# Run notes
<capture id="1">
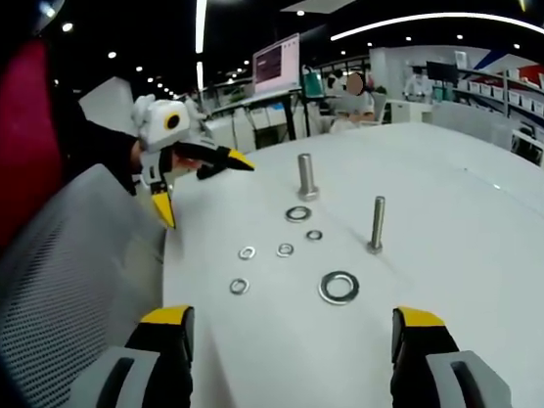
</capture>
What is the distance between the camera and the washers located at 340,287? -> 16.5 centimetres
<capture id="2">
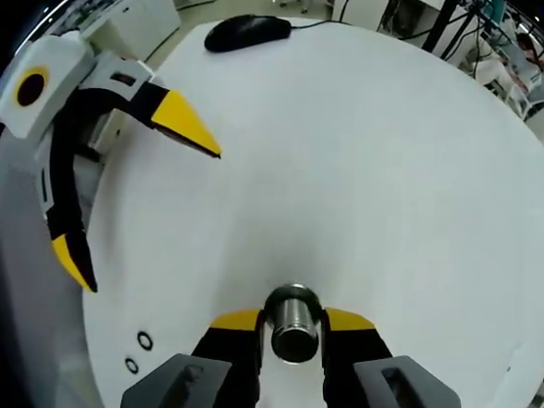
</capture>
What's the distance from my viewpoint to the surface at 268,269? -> 13.4 centimetres
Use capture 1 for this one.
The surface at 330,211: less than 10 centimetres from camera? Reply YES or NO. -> NO
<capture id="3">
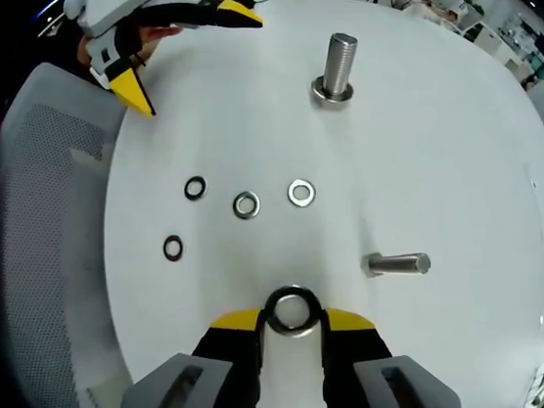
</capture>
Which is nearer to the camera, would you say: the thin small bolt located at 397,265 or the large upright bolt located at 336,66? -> The thin small bolt
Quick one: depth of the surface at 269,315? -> 11.8 centimetres
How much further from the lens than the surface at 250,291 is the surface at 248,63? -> 6.2 centimetres
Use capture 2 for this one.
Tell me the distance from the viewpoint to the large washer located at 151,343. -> 12.5 centimetres
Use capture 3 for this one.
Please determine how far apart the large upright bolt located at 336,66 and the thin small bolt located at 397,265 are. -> 13.6 centimetres
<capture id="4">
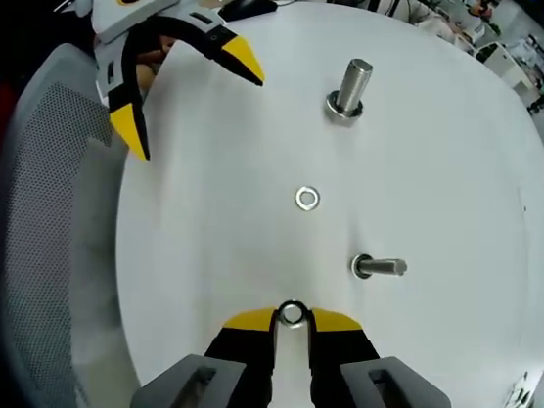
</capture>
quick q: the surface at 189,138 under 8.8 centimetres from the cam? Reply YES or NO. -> NO
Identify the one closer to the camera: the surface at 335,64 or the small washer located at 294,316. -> The small washer located at 294,316
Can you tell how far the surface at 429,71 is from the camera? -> 21.3 centimetres
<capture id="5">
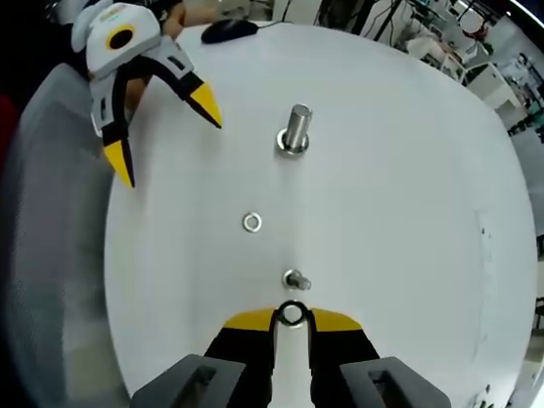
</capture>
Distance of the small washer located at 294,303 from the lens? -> 12.2 centimetres
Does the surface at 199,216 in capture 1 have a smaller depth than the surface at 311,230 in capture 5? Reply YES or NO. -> NO
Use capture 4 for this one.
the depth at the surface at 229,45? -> 12.9 centimetres
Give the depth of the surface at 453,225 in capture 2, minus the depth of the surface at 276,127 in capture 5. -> -11.3 centimetres
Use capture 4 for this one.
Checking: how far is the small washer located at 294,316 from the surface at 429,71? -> 39.2 centimetres
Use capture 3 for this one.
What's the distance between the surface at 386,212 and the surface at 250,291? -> 11.0 centimetres
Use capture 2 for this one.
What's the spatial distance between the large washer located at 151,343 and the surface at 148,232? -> 9.8 centimetres
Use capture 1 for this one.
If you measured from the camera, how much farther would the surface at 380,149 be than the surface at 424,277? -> 33.8 centimetres
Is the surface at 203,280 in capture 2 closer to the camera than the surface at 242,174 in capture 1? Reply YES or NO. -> YES
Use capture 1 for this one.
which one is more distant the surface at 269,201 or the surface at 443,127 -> The surface at 443,127
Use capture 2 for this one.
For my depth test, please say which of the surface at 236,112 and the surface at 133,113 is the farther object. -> The surface at 236,112
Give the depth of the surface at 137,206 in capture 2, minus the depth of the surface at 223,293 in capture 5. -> -2.8 centimetres
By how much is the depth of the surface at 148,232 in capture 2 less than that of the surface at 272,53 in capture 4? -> 6.5 centimetres
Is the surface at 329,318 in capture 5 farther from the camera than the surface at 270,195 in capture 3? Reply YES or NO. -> NO
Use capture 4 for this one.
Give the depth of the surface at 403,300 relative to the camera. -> 13.5 centimetres
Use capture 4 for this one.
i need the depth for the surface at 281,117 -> 18.3 centimetres
